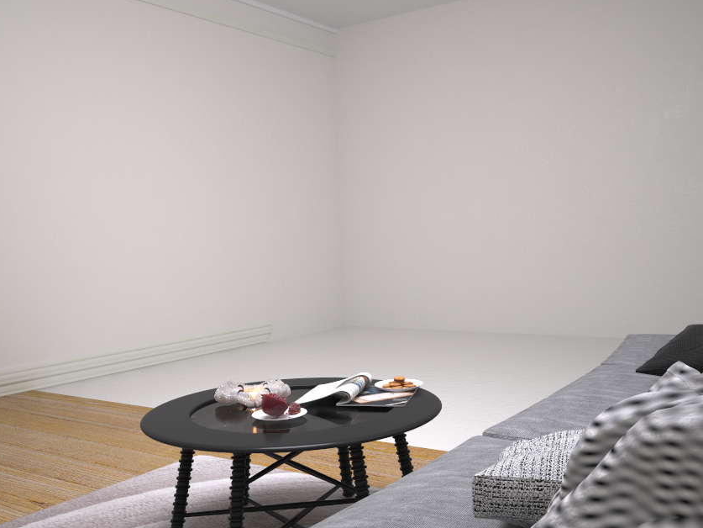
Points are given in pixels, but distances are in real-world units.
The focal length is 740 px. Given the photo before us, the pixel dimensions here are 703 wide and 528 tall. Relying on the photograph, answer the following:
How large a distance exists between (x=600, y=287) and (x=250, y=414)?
16.1ft

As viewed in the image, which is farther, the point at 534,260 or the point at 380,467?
the point at 534,260

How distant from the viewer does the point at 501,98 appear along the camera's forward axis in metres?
6.98

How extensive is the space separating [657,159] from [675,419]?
6159mm

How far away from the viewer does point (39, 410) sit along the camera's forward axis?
14.8 ft

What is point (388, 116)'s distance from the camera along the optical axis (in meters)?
7.72

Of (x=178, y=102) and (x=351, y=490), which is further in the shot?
(x=178, y=102)

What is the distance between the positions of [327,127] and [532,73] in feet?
7.43

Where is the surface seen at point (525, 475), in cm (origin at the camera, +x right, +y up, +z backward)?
(27, -33, -116)

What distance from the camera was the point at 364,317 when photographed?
8040mm

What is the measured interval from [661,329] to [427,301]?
7.50 feet

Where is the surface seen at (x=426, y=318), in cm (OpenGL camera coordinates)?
(77, -55, -759)

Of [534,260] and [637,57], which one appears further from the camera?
[534,260]

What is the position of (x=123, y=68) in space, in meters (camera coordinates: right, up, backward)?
(-1.77, 1.52, -5.84)

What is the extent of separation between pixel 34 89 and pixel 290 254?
2940mm

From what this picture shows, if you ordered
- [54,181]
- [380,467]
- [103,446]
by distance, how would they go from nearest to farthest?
[380,467] → [103,446] → [54,181]

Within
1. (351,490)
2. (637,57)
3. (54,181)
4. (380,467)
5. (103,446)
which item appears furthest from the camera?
(637,57)

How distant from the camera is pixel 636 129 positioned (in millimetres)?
6284

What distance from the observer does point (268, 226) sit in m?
7.18

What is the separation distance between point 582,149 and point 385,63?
2.30 metres

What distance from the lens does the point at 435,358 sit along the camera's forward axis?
5.82 m

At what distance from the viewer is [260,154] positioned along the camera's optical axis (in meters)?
7.10

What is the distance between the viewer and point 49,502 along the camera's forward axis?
289cm
